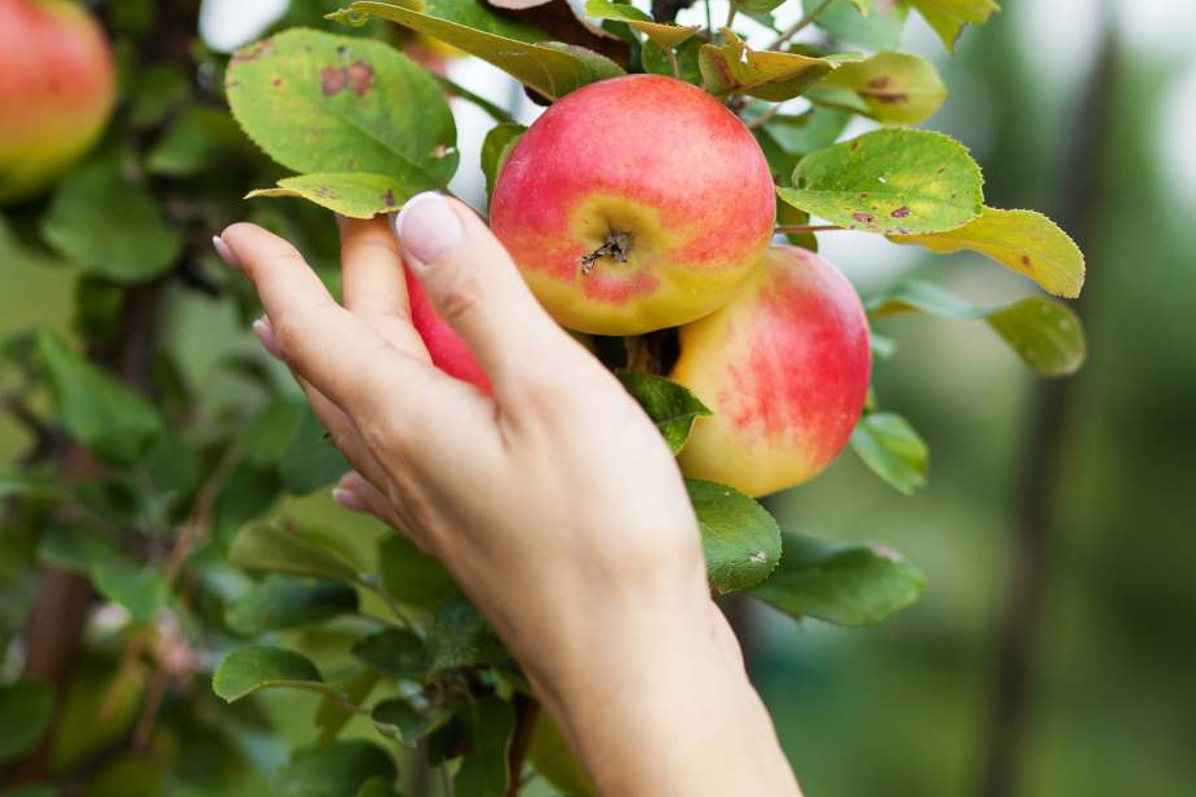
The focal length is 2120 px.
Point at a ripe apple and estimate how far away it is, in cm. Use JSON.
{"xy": [634, 204], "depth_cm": 51.6}
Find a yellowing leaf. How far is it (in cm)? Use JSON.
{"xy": [1015, 247], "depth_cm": 55.1}
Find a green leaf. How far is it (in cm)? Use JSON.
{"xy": [492, 41], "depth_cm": 53.9}
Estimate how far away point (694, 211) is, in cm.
51.9
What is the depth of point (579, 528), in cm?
46.5
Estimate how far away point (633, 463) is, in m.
0.470
